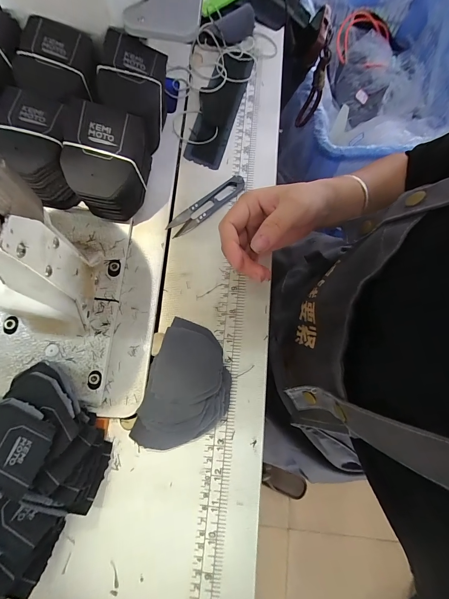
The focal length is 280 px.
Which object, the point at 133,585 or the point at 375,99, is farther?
the point at 375,99

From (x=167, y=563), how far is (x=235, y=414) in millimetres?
137

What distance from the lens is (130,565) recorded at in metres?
0.249

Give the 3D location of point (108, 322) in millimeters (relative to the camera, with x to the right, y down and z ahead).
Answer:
(-115, 23, 281)

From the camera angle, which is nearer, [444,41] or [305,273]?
[305,273]

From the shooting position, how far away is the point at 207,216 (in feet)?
1.057

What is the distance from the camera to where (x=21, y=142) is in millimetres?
244

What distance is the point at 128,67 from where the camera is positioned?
27.1 cm

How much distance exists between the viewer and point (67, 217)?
0.299 m

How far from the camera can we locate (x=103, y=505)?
0.260m

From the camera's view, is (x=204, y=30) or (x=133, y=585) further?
(x=204, y=30)

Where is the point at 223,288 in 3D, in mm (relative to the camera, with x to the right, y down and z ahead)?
(-1, -12, 306)

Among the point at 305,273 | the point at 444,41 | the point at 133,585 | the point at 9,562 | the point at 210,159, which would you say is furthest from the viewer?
the point at 444,41

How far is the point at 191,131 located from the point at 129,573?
461 millimetres

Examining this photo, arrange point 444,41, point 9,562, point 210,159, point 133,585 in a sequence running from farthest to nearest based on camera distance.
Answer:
point 444,41 > point 210,159 > point 133,585 > point 9,562

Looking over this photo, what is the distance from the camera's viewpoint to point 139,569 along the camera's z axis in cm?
24.8

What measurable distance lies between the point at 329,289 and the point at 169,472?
24.6 cm

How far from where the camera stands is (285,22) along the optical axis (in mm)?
374

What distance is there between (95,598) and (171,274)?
29.8 centimetres

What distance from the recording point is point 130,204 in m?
0.277

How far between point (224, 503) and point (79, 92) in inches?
16.70

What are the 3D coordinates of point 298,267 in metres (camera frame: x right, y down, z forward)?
(0.118, -0.051, 0.448)

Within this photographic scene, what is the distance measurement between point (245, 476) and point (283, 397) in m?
0.154
